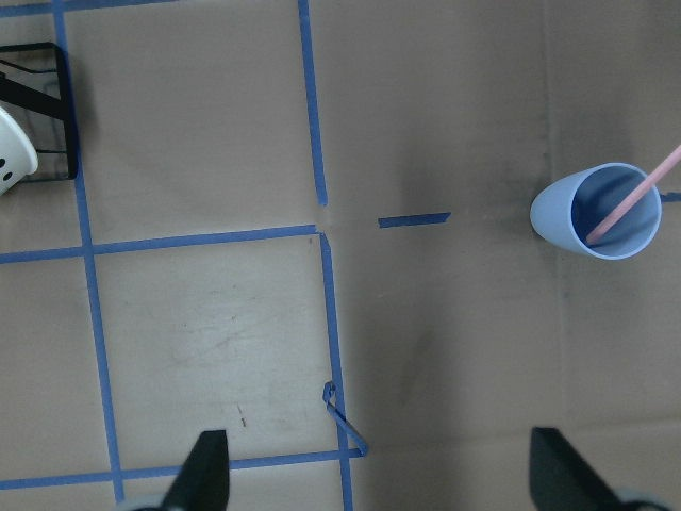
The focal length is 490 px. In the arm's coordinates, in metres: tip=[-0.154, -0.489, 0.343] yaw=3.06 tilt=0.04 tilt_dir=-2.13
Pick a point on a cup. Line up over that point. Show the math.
Cup: pixel (623, 216)
Where the gripper would land: (350, 288)
Offset right in the picture: about 0.241 m
Offset up in the picture: about 0.071 m
Picture right, in the arm's axes = (cos(yaw), sin(yaw)) = (cos(3.06), sin(3.06)) = (-0.997, 0.082)
Picture up, in the arm's axes = (-sin(yaw), cos(yaw)) = (-0.082, -0.997)
Move = offset right * picture right + offset up * picture up = 0.241 * (-0.997, 0.082) + 0.071 * (-0.082, -0.997) = (-0.246, -0.051) m
Goal = tip + move = (-0.154, -0.489) + (-0.246, -0.051) = (-0.400, -0.540) m
Distance to move = sqrt((-0.246)^2 + (-0.051)^2) = 0.251 m
Lined up already (within 0.02 m)? 0.251 >= 0.02, so no
